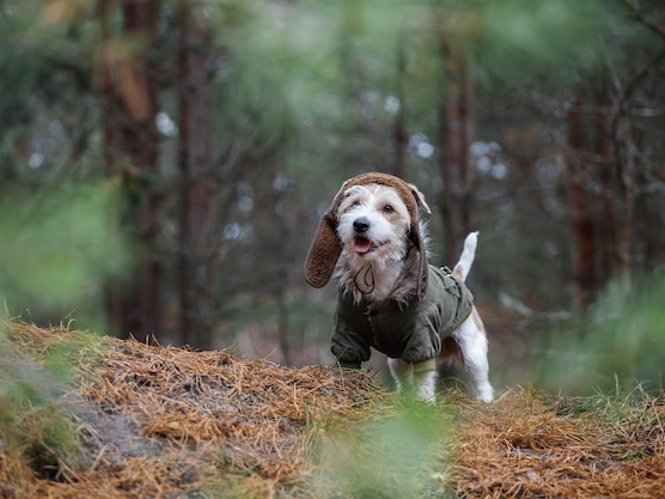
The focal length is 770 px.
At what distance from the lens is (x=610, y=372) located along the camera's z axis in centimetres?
376

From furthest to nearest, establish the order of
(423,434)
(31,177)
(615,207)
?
(615,207) > (31,177) > (423,434)

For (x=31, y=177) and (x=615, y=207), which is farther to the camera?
(x=615, y=207)

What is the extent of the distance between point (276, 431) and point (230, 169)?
24.1ft

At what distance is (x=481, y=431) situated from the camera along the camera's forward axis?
367 centimetres

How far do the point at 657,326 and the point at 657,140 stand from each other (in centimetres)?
1090

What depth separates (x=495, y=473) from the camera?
10.4 ft

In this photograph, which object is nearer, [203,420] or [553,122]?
[203,420]

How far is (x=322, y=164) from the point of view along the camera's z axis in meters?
18.8

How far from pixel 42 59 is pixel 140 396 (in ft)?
21.8

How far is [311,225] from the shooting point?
2020 cm

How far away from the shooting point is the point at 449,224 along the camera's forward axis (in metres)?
10.5

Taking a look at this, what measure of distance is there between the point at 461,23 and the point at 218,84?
741 centimetres

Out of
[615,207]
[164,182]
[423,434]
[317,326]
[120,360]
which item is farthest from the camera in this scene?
[317,326]

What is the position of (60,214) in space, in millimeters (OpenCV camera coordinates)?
(-804, -102, 2262)

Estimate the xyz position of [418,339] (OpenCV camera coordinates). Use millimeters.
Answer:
(476, 500, 4286)

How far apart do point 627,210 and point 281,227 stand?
29.9 ft

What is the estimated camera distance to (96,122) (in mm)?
10556

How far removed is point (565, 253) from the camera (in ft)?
59.4

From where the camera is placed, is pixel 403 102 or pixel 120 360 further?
pixel 403 102

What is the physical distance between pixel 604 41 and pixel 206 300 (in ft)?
18.0

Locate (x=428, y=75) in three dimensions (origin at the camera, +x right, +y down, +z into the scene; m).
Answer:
(0.59, -1.06, 4.70)

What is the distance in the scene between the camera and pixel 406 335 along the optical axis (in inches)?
170
